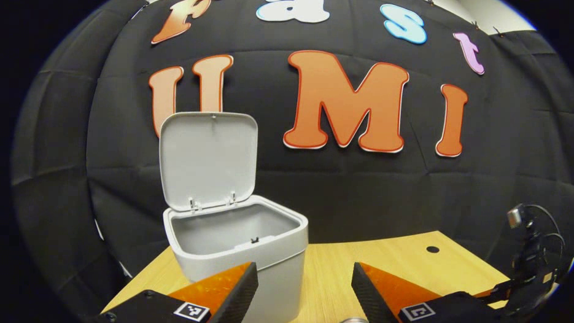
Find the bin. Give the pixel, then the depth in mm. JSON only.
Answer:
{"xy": [239, 257], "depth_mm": 210}

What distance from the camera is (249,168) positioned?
0.436 m

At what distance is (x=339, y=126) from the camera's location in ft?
1.734

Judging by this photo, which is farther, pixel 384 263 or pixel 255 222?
pixel 384 263

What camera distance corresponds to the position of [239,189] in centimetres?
42.4

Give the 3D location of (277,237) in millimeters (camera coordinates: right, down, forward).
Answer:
(-15, 118, 251)

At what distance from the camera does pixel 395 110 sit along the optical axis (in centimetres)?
50.9

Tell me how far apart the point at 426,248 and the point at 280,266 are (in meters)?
0.687

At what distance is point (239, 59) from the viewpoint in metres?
0.491

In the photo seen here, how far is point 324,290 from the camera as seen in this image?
16.94 inches

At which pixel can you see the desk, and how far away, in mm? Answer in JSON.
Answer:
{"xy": [402, 257], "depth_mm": 544}

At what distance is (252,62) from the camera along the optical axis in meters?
0.493

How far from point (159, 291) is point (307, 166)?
61.6cm

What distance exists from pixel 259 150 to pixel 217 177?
191mm

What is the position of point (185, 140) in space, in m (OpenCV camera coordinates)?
(-0.189, -0.047, 0.328)

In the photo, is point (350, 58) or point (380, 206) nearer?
point (350, 58)

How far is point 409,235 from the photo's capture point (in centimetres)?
66.2

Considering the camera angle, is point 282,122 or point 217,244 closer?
point 217,244

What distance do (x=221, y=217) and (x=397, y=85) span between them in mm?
629
